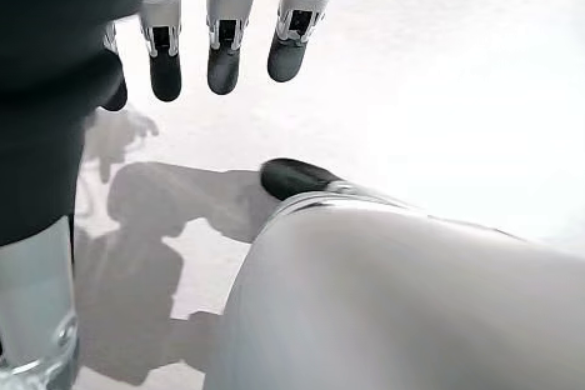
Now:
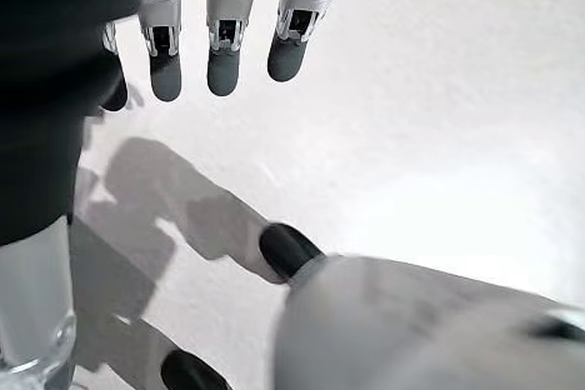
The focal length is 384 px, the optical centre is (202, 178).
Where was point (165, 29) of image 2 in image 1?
on the gripper
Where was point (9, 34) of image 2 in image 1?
on the gripper
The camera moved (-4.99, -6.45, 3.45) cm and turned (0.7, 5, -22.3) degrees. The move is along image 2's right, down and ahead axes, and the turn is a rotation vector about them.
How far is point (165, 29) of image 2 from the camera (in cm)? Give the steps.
Match in image 1: it moves with the camera, so can't triangulate
Estimated depth: about 14.5 cm
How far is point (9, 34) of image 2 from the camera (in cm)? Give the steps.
Match in image 1: it moves with the camera, so can't triangulate
Estimated depth: about 4.4 cm
